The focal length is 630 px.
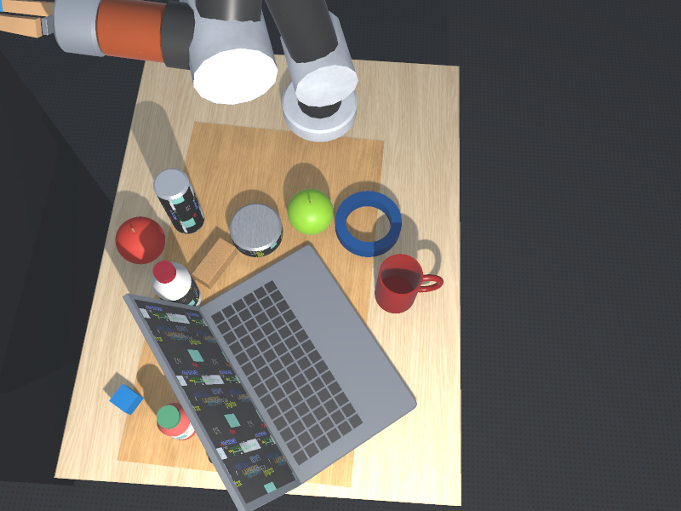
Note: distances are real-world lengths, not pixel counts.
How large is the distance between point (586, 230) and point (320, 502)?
118.5 centimetres

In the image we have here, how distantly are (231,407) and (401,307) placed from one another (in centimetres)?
29.7

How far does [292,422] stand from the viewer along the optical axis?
0.926 meters

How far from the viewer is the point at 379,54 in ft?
7.507

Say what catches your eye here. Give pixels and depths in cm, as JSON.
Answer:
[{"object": "block", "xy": [126, 399], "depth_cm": 91.6}, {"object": "bottle", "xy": [174, 422], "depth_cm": 84.1}, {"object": "can", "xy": [256, 230], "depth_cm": 101.2}]

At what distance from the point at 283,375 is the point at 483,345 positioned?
42.78 inches

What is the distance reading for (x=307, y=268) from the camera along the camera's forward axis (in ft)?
3.328

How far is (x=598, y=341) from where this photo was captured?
191.1 centimetres

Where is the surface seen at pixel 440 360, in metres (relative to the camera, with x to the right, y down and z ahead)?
(0.155, 0.163, 0.976)

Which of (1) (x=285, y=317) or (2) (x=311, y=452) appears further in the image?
(1) (x=285, y=317)

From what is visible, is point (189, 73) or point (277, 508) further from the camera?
point (277, 508)

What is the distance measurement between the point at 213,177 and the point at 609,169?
60.91 inches

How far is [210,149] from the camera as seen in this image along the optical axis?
1.106 metres

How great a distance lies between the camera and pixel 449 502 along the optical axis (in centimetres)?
90.2

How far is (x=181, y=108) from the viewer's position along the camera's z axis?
3.729 feet

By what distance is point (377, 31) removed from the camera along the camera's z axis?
232.8cm

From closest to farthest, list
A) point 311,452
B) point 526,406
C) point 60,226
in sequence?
point 311,452, point 60,226, point 526,406

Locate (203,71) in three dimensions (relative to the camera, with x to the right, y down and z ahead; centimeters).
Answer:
(-15.7, -21.0, 72.2)
